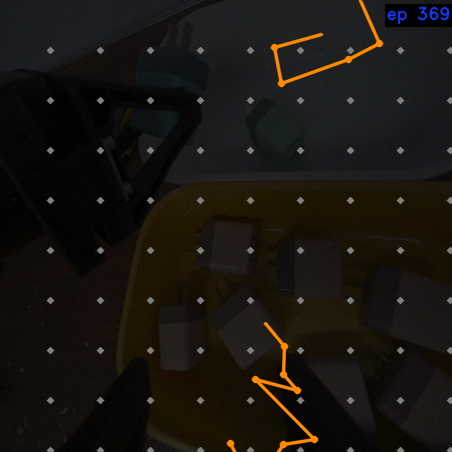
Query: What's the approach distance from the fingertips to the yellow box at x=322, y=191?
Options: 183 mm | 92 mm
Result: 92 mm
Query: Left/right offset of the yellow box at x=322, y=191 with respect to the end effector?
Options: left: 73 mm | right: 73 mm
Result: right: 73 mm
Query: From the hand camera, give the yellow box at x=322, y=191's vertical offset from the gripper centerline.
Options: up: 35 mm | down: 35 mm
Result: up: 35 mm
